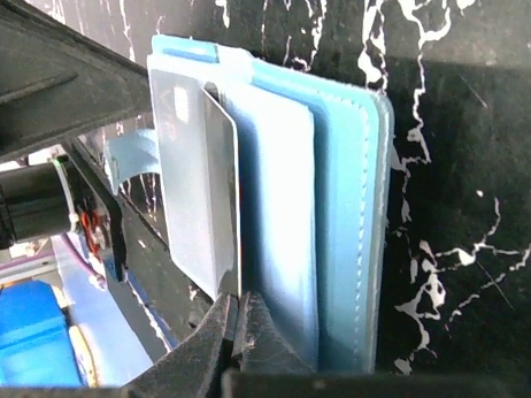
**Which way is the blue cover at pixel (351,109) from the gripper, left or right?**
right

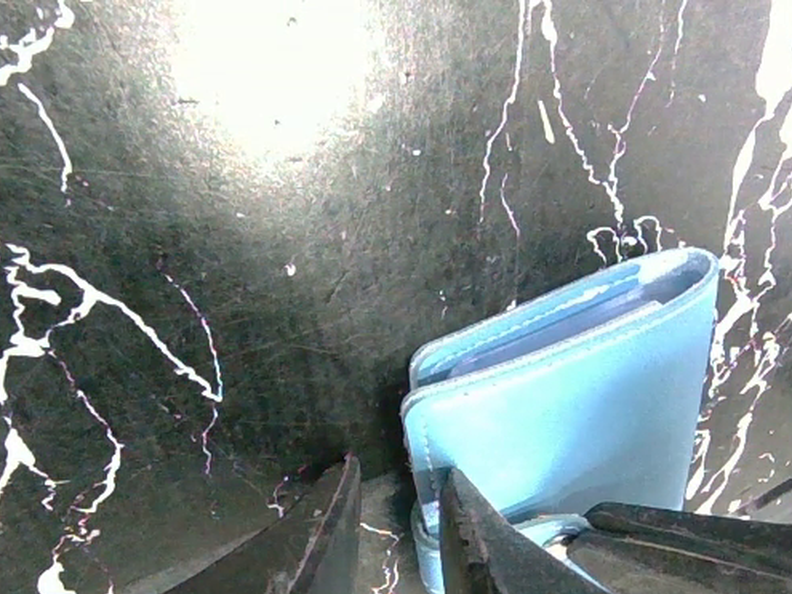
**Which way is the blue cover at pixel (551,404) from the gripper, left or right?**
right

